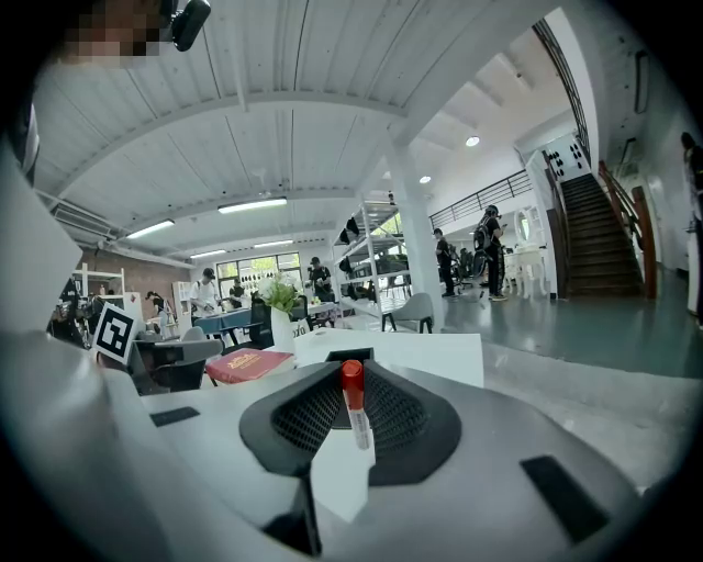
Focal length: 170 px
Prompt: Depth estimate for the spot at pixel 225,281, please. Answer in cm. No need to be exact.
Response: 406 centimetres

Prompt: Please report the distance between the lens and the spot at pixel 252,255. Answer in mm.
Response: 4205 millimetres

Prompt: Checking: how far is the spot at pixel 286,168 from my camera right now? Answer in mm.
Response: 2174 millimetres

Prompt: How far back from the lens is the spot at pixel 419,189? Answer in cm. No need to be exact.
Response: 174 centimetres

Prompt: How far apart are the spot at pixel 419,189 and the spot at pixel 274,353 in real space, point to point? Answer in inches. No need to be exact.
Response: 82 inches

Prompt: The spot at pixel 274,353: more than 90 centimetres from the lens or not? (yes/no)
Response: No

